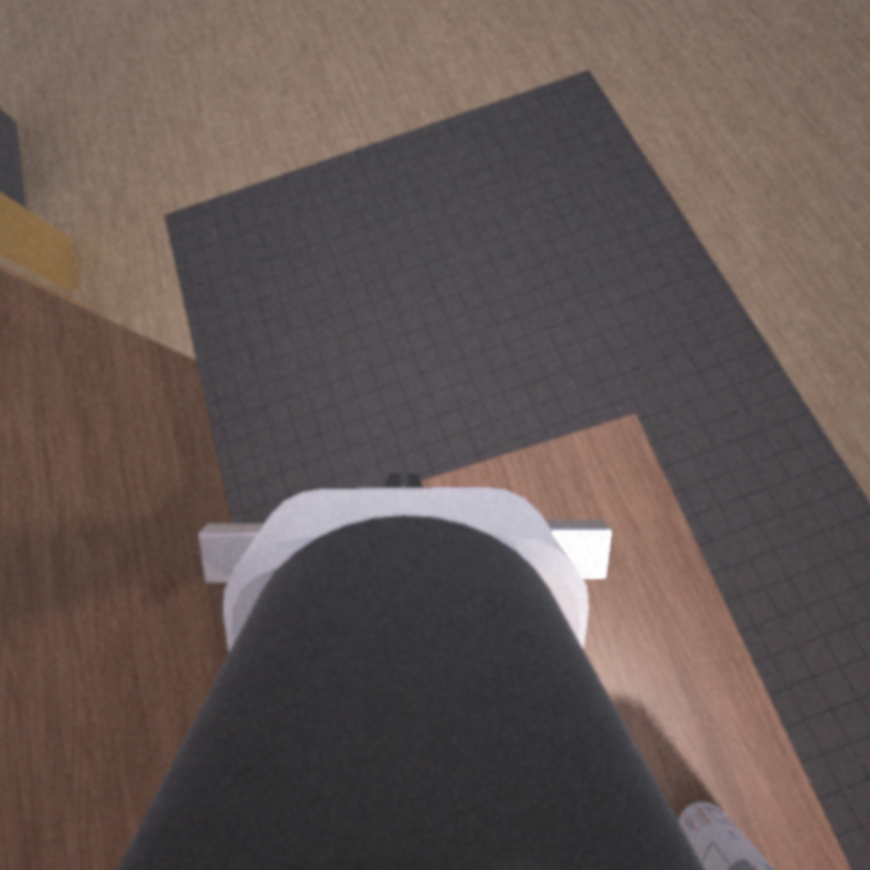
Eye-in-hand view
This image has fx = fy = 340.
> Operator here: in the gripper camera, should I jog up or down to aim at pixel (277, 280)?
up
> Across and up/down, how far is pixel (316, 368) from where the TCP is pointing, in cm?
left: 10.8cm, then up: 1.2cm
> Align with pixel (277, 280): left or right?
left
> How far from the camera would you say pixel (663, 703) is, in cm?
approximately 33.3cm
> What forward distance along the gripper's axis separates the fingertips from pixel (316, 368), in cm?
approximately 27.9cm
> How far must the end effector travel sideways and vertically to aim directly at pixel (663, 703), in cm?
right: 25.4cm, then down: 29.3cm
